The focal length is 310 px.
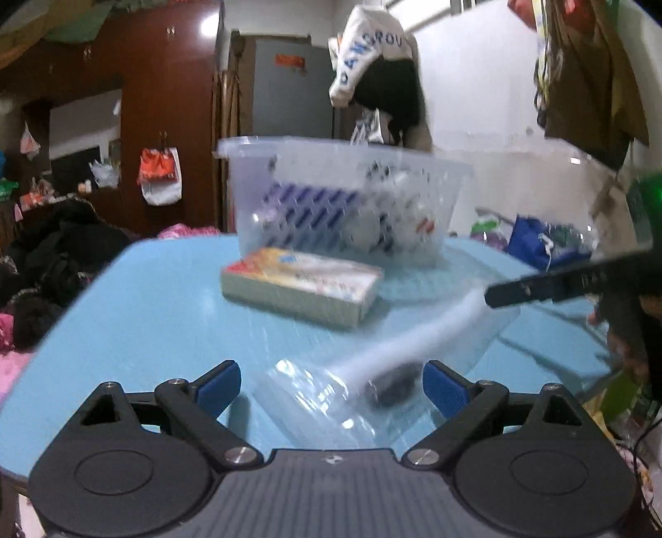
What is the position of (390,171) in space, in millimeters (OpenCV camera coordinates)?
(60, -121, 288)

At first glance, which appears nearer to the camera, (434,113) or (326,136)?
(434,113)

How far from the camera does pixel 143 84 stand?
1676 millimetres

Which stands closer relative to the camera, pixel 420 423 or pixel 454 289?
pixel 420 423

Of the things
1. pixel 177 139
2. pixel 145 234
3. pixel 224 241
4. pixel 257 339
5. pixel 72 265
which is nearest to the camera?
pixel 257 339

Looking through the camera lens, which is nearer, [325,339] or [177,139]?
[325,339]

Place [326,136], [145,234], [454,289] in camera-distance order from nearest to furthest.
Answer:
[454,289]
[145,234]
[326,136]

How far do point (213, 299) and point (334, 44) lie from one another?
193.1cm

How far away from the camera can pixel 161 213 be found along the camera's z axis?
219.1 cm

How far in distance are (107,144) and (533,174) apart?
328.3cm

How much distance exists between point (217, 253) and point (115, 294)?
139 millimetres

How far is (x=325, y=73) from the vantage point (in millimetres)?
2359

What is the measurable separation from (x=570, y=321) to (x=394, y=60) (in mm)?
1528

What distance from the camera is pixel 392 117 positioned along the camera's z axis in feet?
4.301

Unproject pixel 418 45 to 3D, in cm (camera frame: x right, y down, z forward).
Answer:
(46.6, -131.3, 119.2)

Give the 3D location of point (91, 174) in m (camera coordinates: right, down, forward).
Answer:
(-2.113, -1.050, 1.960)

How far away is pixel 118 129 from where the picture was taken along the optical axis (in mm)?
2115

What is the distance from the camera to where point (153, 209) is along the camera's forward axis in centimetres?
215.3

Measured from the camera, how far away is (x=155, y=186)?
2.039 metres

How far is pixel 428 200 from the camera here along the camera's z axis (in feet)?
1.031

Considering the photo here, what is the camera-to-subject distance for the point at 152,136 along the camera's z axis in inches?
74.99

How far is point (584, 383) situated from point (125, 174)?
2771 mm

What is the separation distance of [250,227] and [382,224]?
138mm
